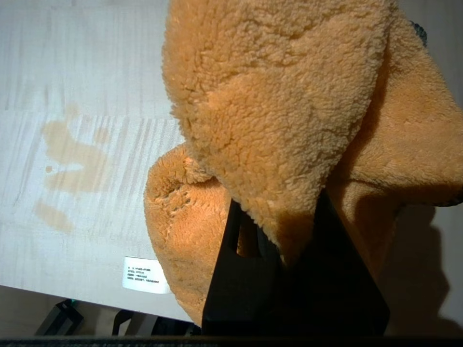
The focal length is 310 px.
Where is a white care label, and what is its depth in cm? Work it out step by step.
Pixel: (143, 273)
Endpoints: (145, 291), (149, 260)
Span in pixels = sqrt((149 - 145)^2 + (291 - 260)^2) = 31 px
Real span: about 3.2 cm
Depth = focal length * real span / span in pixels = 310 * 3.2 / 31 = 32.0 cm
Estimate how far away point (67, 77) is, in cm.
36.2
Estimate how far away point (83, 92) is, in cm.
35.6
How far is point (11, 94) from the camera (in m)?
0.375
